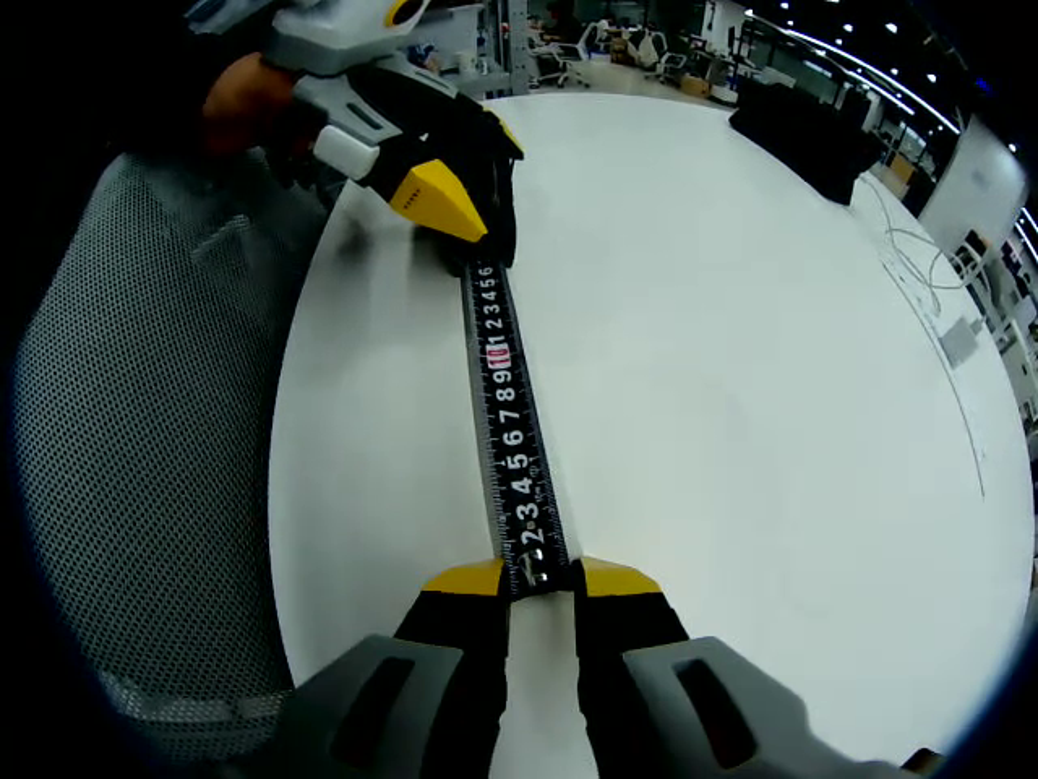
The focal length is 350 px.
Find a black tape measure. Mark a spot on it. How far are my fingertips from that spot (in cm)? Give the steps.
Where the fingertips would meet: pixel (542, 557), depth ≈ 12.5 cm
Black tape measure: pixel (516, 477), depth ≈ 12.8 cm
Forward = object depth − fingertip depth = 12.8 − 12.5 = 0.3 cm
Right of the fingertips ≈ -1.0 cm
Down from the fingertips ≈ -3.2 cm
Straight-line distance = √(forward² + right² + down²) = √(0.3² + (-1.0)² + (-3.2)²) = 3.4 cm
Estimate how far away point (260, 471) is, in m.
0.144
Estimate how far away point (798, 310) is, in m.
0.181
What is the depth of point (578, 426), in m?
0.152
